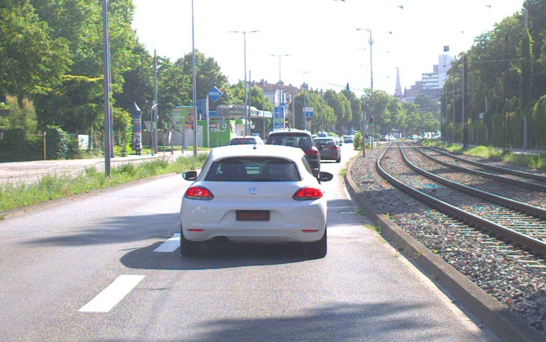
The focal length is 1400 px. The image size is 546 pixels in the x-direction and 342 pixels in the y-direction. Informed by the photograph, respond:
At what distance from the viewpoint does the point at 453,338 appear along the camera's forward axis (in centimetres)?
995

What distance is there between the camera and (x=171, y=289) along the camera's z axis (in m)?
13.0

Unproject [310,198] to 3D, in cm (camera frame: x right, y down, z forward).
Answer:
(43, 31, 1611)

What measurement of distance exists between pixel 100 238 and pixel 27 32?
56.2 m

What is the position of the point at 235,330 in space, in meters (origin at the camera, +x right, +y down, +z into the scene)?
(-0.28, 1.17, 10.38)

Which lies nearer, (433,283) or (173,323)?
(173,323)

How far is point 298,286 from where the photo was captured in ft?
43.4

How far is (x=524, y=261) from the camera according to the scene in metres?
14.3

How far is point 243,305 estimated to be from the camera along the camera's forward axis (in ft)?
38.9

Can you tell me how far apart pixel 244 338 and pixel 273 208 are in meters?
6.07

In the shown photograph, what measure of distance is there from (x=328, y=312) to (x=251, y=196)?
4.70m

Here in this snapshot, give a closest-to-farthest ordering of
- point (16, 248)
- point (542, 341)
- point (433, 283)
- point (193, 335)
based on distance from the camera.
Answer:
1. point (542, 341)
2. point (193, 335)
3. point (433, 283)
4. point (16, 248)

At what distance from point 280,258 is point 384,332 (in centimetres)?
591

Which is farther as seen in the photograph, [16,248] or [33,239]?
[33,239]

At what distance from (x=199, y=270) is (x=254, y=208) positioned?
4.95 ft

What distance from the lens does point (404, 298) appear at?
12.4 m

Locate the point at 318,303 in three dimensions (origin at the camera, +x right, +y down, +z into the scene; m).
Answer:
(0.39, 1.12, 11.97)

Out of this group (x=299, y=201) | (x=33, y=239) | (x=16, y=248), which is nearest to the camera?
(x=299, y=201)

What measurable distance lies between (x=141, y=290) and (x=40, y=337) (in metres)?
3.06

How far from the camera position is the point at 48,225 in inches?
849

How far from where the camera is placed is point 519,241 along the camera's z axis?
53.6 ft

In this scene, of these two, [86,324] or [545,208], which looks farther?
[545,208]

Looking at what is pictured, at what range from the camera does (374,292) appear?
1285cm
